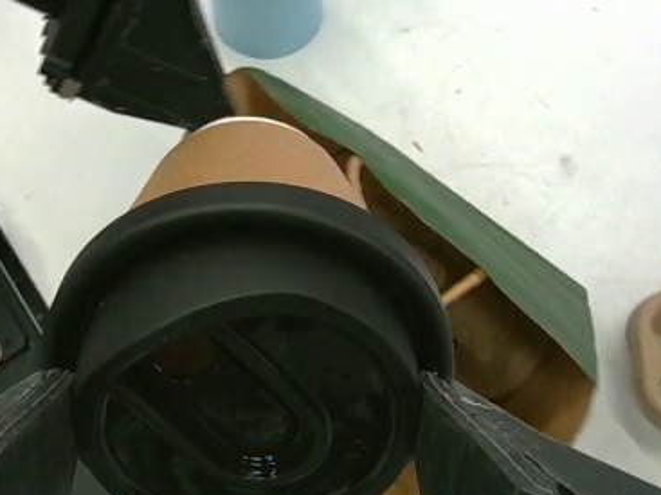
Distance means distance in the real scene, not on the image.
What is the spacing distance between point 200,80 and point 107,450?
226mm

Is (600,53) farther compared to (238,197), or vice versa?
(600,53)

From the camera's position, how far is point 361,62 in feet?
2.21

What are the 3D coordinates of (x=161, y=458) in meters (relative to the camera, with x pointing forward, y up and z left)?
(0.146, -0.045, 0.036)

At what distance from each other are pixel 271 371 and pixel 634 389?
1.695 feet

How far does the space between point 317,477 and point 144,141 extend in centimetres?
53.5

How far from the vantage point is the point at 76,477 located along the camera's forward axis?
20.98 inches

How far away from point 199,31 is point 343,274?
0.696 feet

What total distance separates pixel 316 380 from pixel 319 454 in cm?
1.8

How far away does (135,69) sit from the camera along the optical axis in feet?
1.00

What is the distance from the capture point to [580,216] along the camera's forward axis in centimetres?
63.1

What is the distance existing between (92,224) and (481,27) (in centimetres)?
40.7

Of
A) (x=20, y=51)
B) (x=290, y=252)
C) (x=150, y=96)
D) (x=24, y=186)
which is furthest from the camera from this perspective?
(x=20, y=51)

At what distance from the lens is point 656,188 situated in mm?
643

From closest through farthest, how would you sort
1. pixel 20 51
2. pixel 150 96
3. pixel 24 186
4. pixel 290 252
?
1. pixel 290 252
2. pixel 150 96
3. pixel 24 186
4. pixel 20 51

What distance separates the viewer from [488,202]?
63.0cm

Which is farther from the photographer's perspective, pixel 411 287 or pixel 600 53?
pixel 600 53

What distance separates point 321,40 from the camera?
0.68m

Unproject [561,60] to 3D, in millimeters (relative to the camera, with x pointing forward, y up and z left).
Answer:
(683, 173, -211)

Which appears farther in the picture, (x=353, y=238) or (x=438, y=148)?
(x=438, y=148)

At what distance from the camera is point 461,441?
0.338 ft

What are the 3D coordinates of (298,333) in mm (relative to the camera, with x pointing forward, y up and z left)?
(134, -16, 6)

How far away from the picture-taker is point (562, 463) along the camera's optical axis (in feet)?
0.30
